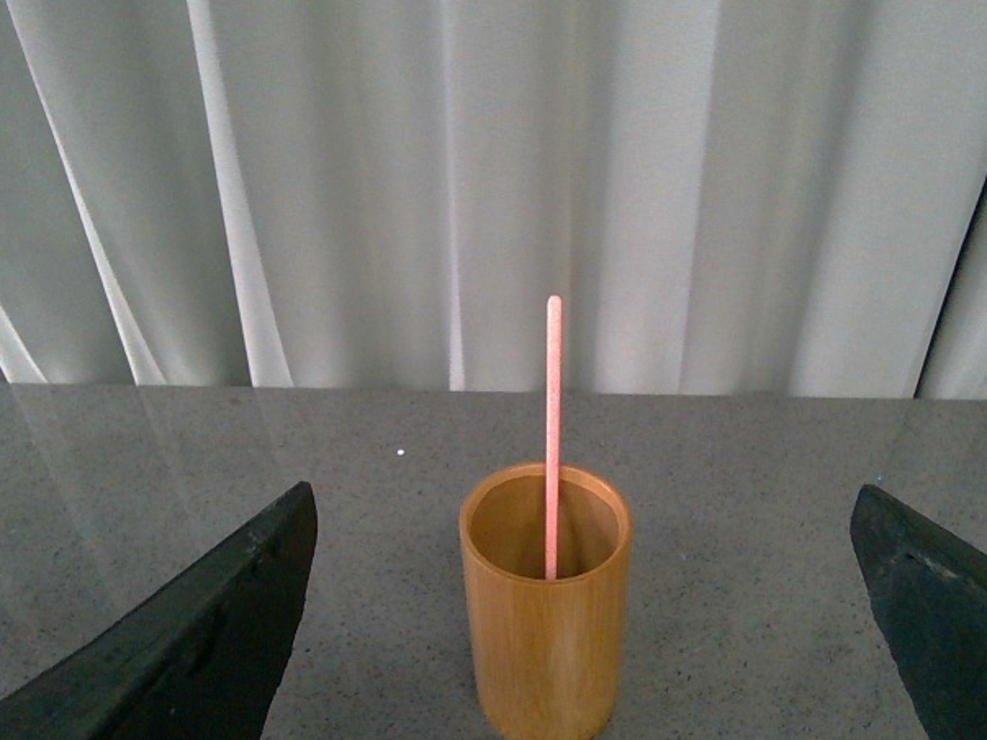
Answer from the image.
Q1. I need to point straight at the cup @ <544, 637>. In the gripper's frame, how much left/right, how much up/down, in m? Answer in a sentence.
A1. Aligning the claw with the cup @ <544, 637> in gripper coordinates takes 0.003 metres right and 0.190 metres down.

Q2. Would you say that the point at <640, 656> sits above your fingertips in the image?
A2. No.

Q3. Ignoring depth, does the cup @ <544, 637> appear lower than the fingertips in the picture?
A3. Yes.

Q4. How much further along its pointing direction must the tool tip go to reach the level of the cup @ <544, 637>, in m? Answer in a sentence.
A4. Depth-wise, along the approach, the cup @ <544, 637> lies in front of the fingers by 0.117 metres.

